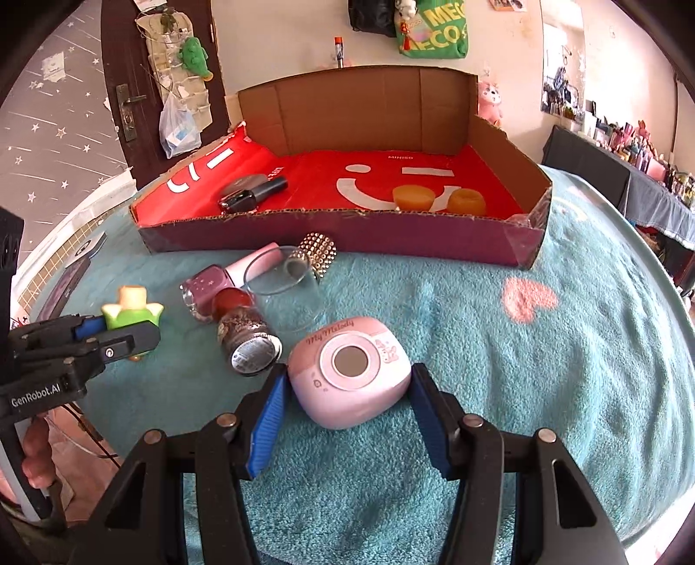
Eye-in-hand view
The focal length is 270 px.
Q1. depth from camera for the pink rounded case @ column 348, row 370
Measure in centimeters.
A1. 10.3 cm.

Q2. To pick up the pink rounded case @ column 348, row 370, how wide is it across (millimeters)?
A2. 48 mm.

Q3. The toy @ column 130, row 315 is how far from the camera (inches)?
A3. 4.9 in.

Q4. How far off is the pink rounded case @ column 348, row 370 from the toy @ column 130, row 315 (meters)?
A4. 0.137 m.

